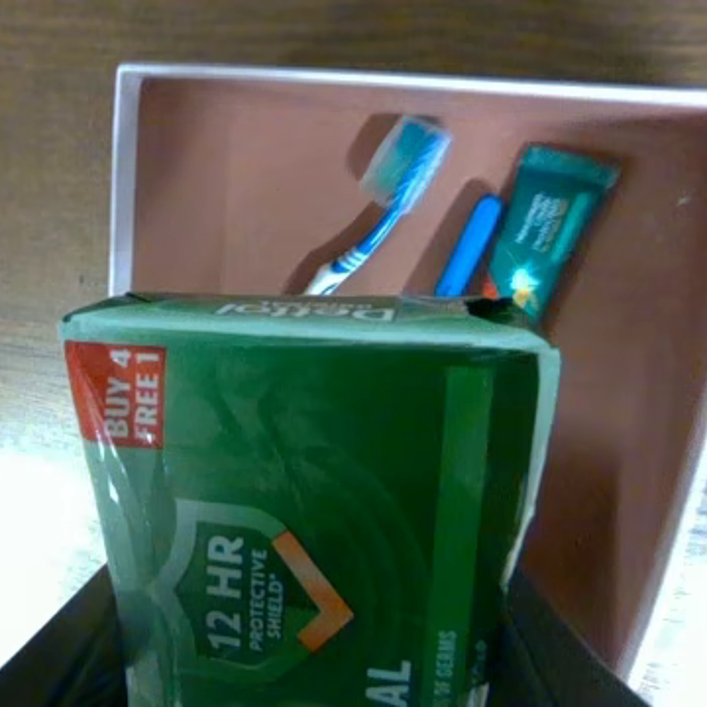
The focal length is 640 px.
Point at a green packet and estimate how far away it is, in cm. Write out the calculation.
Location: (313, 429)
Edge pixels: (97, 500), (533, 500)
Size in the image = 533 - 97 = 436 px
Physical size ~ 4.8 cm
Distance from the camera = focal length * physical size / size in the image = 640 * 4.8 / 436 = 7.0 cm
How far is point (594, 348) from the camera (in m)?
0.261
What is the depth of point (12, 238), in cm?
35.6
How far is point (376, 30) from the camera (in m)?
0.264
